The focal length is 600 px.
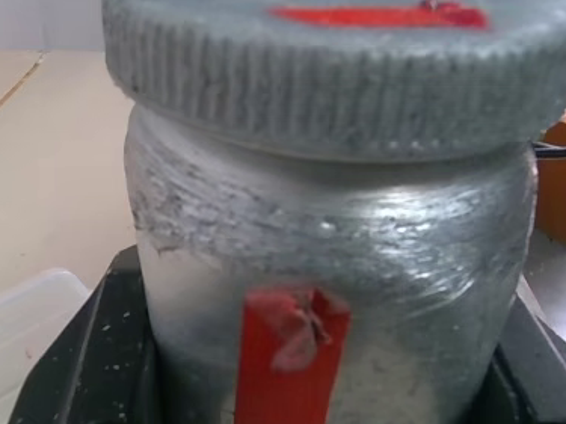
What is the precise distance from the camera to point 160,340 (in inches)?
2.61

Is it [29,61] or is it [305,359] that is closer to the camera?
[305,359]

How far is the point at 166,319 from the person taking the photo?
0.209 ft

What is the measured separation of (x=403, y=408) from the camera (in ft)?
0.205

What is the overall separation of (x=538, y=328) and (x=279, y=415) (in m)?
0.033

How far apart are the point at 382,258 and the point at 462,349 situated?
0.050 ft

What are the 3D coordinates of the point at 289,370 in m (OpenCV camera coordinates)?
(0.001, 0.015, 0.057)

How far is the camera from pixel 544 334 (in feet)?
0.234

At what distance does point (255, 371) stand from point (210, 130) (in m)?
0.024

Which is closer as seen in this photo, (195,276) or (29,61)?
(195,276)

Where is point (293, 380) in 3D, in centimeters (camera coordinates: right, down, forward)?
(0.1, 1.6, 5.8)

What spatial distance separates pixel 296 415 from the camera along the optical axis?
0.198ft

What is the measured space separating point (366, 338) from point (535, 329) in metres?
0.026

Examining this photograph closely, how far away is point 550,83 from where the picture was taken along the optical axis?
5.6 centimetres

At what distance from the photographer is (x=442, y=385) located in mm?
63

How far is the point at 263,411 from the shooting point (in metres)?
0.060

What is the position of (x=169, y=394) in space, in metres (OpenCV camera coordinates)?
(-0.013, 0.022, 0.069)

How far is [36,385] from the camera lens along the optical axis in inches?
2.42

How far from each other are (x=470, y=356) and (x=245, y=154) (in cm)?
3.2

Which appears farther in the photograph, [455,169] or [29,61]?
[29,61]
